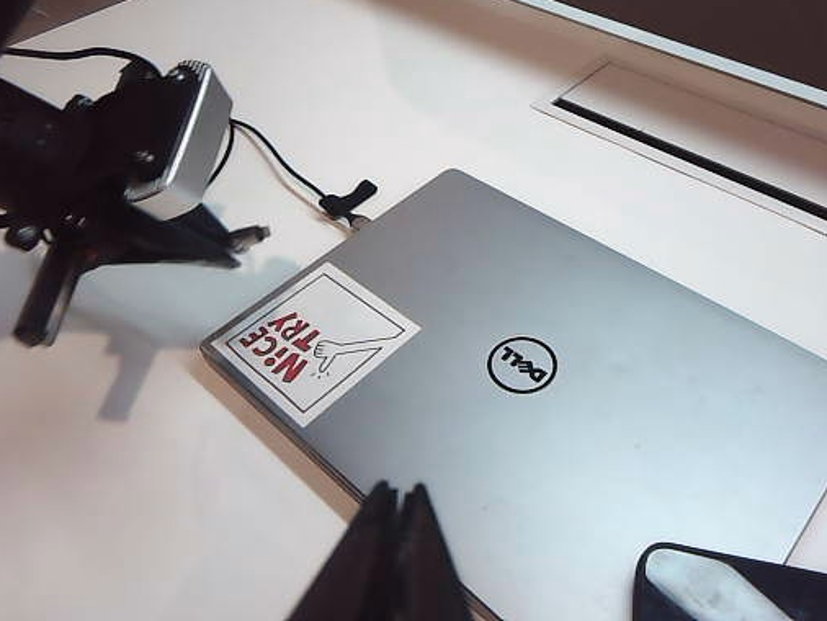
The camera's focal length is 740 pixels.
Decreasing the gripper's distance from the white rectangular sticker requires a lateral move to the left.
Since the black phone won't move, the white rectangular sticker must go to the right in the image to meet it.
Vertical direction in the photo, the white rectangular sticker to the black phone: down.
